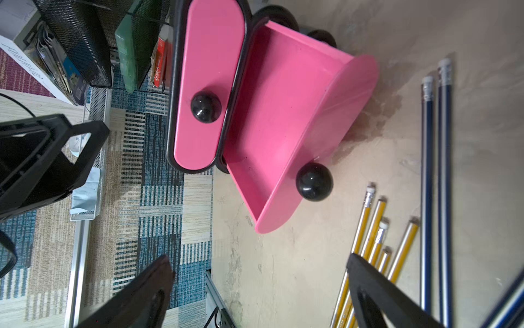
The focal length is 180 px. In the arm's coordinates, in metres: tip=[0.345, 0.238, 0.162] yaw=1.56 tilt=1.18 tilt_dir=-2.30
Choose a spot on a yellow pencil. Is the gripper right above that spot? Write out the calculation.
Yellow pencil: pixel (370, 192)
Spot straight below the gripper: (402, 240)
Error right in the picture ≈ -0.023 m
Error up in the picture ≈ 0.041 m
Picture right, in the arm's axes = (cos(yaw), sin(yaw)) = (cos(1.56), sin(1.56)) = (0.011, 1.000)
Picture up, in the arm's axes = (-sin(yaw), cos(yaw)) = (-1.000, 0.011)
Move = error right × picture right + error up × picture up = -0.023 × (0.011, 1.000) + 0.041 × (-1.000, 0.011) = (-0.041, -0.023) m
Target = tip + move = (0.345, 0.238) + (-0.041, -0.023) = (0.304, 0.215) m
Distance to move = √((-0.041)² + (-0.023)²) = 0.047 m
Lined up (within 0.02 m)? 0.047 ≥ 0.02, so no
